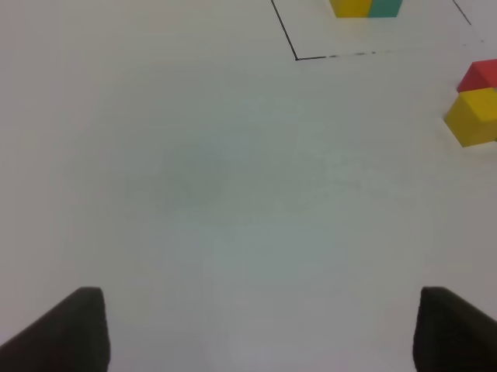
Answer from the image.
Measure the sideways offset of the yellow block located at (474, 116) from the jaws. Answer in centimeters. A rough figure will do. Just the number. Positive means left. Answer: -20
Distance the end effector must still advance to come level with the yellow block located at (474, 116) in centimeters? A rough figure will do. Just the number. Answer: 32
